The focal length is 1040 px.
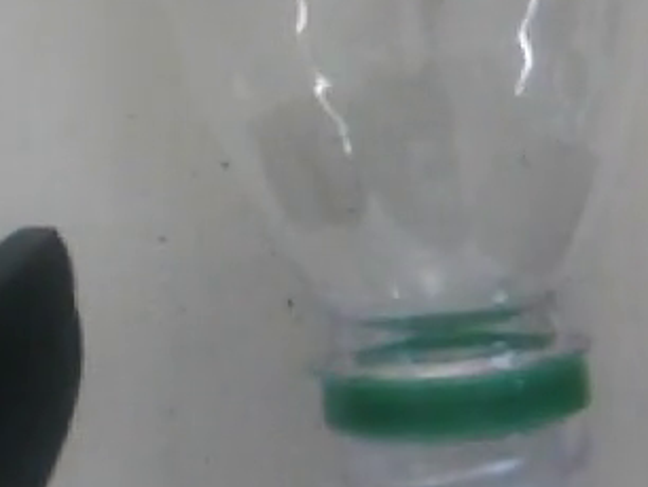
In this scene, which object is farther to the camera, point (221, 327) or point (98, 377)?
point (221, 327)

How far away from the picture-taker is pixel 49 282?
0.365ft

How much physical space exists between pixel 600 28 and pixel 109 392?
0.089m

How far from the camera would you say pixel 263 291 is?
0.517 ft

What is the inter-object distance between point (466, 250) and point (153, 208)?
47mm

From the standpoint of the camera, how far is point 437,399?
0.486 ft

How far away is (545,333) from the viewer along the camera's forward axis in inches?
6.07

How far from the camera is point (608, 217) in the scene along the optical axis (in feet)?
0.507

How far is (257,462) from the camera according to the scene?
0.157m

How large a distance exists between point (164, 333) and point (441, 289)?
1.63 inches

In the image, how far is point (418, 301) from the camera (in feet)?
0.510

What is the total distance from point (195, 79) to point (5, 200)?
3.3 cm

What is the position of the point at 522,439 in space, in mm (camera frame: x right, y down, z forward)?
(29, 28, 155)

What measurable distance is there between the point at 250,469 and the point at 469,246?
0.045 meters

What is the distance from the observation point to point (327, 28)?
156mm

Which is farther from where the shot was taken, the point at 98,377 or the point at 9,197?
the point at 9,197

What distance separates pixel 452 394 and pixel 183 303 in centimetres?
4.2

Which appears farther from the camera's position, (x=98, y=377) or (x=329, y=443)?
(x=329, y=443)

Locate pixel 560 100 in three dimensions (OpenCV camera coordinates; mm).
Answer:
(36, -21, 155)

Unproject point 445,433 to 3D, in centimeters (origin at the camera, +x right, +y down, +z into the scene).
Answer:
(1.7, 2.6, 14.8)

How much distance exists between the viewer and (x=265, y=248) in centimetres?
15.8
